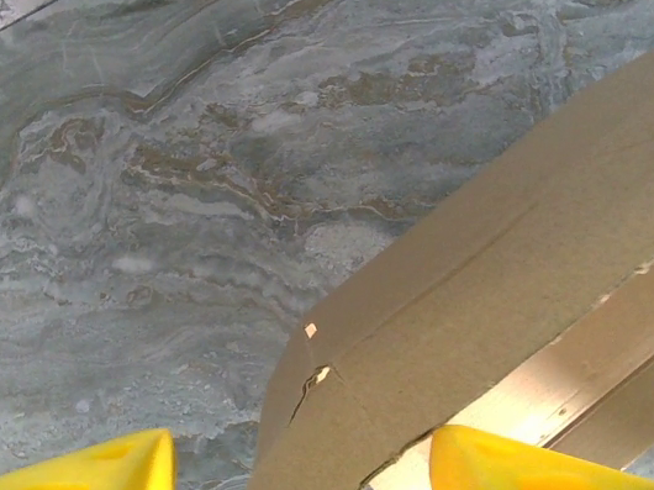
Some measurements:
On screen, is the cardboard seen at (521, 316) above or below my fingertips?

above

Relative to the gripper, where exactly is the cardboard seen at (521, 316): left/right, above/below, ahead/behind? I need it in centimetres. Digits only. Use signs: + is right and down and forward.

(4.3, -2.3, 1.3)

